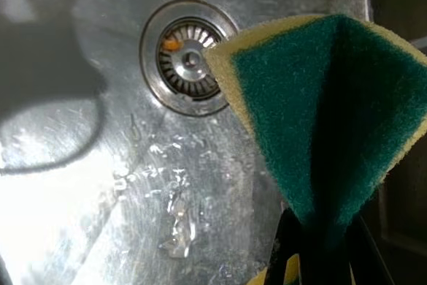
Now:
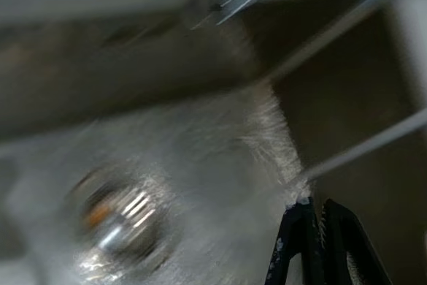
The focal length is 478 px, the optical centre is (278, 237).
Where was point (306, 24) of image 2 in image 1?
out of view
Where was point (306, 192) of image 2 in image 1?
hidden
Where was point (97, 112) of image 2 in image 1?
out of view
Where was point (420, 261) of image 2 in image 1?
out of view
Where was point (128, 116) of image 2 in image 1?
out of view
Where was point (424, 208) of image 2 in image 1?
out of view
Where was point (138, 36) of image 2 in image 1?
out of view
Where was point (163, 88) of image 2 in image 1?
out of view
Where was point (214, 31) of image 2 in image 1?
out of view
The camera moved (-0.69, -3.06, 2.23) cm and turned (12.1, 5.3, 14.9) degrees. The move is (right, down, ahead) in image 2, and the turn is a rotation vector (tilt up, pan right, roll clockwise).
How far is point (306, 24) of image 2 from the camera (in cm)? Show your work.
Match in image 1: out of view, so can't triangulate
Estimated depth ≈ 47.6 cm
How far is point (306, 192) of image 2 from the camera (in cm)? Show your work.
Match in image 1: hidden, so can't triangulate
Estimated depth ≈ 60.6 cm
